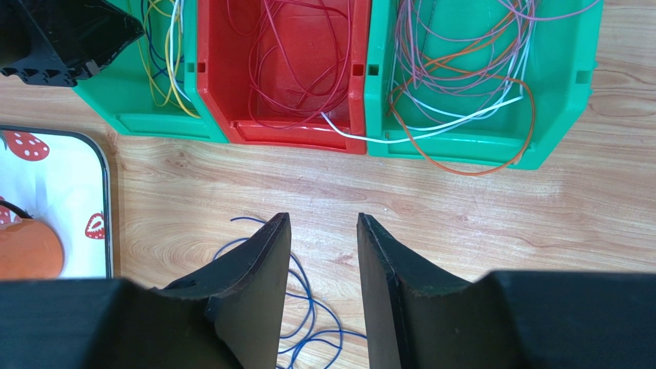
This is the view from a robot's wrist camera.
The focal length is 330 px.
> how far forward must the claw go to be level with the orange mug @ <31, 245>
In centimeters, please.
~9.7 cm
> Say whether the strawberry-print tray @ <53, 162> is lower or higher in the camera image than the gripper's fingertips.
higher
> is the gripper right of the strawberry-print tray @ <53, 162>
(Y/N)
Y
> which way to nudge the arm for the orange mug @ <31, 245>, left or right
left
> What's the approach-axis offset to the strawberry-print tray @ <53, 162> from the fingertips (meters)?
~0.180 m
